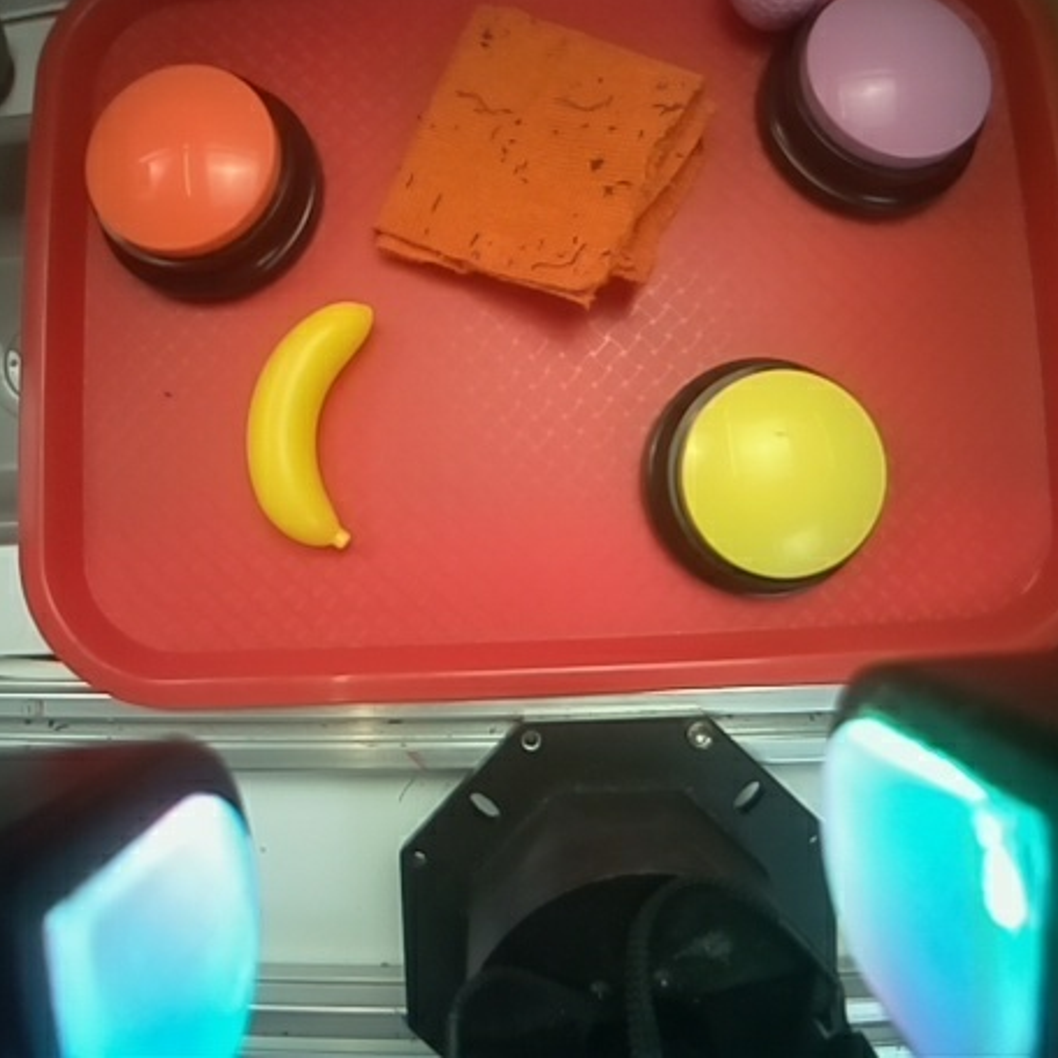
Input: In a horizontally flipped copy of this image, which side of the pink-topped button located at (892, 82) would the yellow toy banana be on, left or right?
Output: right
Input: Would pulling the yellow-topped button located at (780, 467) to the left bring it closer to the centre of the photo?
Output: yes
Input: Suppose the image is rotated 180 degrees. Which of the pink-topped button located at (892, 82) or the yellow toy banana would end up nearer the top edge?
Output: the yellow toy banana
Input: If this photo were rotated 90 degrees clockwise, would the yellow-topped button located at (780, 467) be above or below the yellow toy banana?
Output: below
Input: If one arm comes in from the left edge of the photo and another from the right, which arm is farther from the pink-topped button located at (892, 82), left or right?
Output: left
